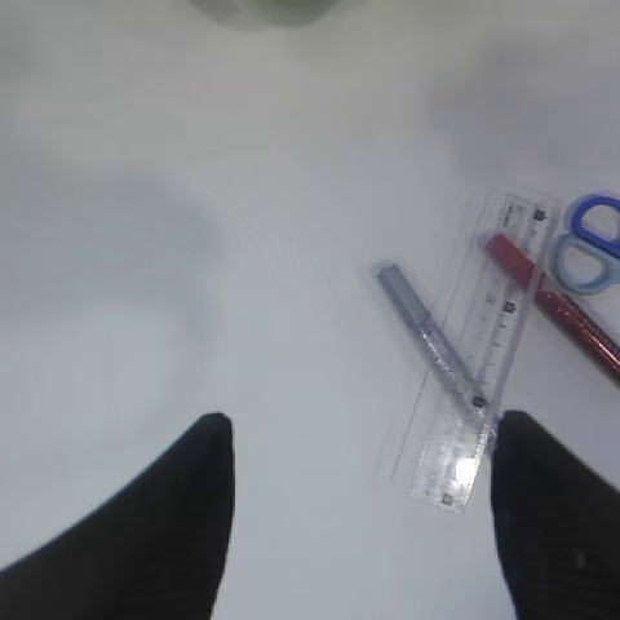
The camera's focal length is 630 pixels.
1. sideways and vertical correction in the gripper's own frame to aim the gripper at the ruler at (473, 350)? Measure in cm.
5.9 right, then 7.4 down
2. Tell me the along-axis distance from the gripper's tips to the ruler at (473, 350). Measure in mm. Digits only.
194
